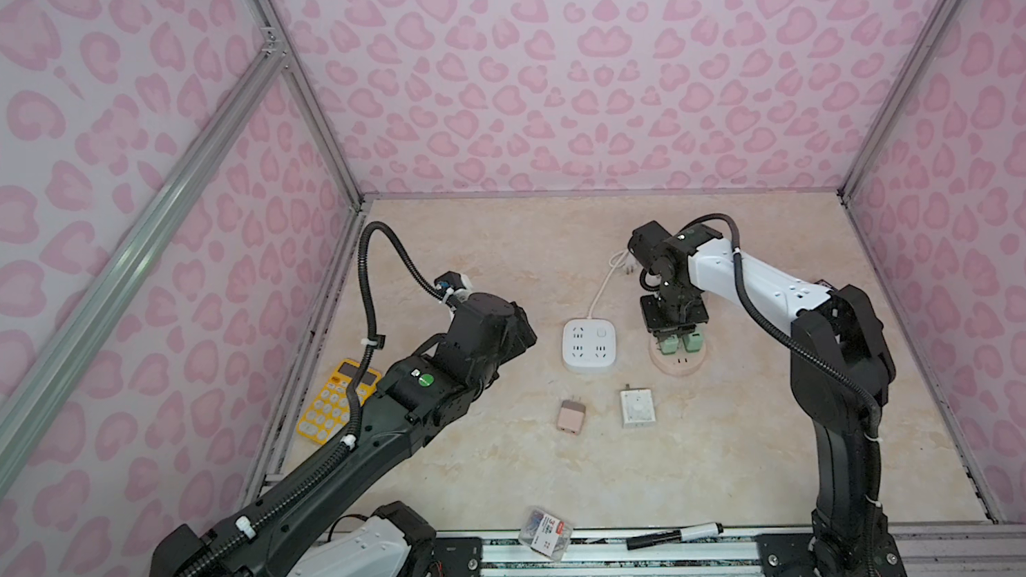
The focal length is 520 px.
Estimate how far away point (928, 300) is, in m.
1.006
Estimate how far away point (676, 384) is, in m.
0.931
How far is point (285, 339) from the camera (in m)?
1.002
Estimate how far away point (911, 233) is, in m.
1.061
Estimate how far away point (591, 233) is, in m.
1.165
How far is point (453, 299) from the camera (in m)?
0.673
